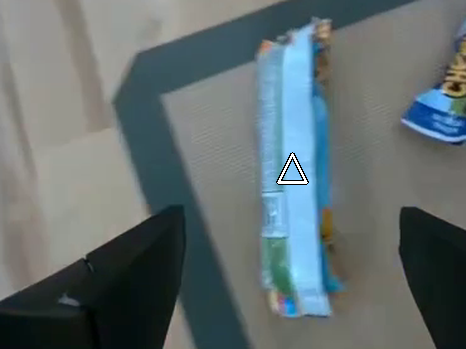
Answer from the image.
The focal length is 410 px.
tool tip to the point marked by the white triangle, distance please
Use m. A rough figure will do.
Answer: I'd put it at 0.07 m.
